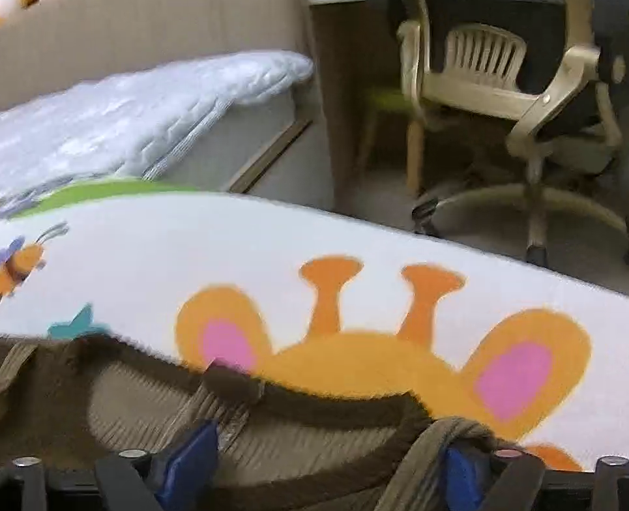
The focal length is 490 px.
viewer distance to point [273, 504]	131 mm
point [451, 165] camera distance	1541 mm
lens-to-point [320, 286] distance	222 mm
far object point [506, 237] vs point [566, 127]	point [506, 237]
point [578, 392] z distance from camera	153 mm
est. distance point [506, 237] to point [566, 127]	425 mm
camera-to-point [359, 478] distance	133 mm
